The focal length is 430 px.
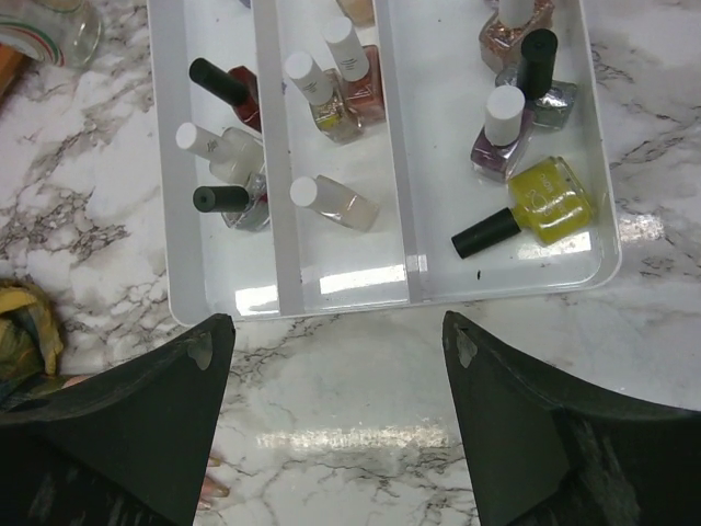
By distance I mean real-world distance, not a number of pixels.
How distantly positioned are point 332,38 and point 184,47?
177 millimetres

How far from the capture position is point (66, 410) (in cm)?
7.2

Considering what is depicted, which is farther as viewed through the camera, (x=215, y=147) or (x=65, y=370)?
(x=65, y=370)

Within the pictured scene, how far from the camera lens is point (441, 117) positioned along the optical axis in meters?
0.26

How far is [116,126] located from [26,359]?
0.689 ft

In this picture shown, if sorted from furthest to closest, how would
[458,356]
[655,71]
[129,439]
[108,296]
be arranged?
[108,296], [655,71], [458,356], [129,439]

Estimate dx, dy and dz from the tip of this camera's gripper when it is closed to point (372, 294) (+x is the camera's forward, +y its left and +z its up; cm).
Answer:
(12.3, -1.8, 0.1)

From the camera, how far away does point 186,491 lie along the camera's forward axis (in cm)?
10.9

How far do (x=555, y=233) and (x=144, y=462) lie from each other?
209mm

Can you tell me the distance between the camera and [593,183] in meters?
0.22

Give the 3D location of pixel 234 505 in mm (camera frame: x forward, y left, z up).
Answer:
(307, 85, -173)

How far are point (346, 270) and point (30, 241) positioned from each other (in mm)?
313

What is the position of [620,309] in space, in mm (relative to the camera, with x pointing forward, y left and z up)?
(227, -142, -24)

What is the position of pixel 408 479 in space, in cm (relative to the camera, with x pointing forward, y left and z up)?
(26.4, -3.4, -13.2)

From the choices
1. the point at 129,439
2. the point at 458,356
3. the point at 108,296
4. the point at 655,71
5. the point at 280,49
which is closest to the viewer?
the point at 129,439

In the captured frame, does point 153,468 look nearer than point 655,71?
Yes

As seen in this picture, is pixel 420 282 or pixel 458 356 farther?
pixel 420 282

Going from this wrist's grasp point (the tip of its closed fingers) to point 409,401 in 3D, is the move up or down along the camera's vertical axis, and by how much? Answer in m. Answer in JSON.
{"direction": "down", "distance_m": 0.064}

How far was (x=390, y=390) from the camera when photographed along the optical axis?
0.884 feet

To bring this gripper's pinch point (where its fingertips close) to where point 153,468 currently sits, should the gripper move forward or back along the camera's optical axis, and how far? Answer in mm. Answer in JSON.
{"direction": "back", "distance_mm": 57}

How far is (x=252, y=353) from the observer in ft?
1.00

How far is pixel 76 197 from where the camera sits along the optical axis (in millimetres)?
370

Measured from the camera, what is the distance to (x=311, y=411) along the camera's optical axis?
28.8cm

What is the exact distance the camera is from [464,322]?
129 mm

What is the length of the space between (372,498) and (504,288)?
0.511 feet

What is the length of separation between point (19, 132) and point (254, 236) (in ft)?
0.92

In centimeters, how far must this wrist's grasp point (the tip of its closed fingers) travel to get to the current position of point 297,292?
13.7
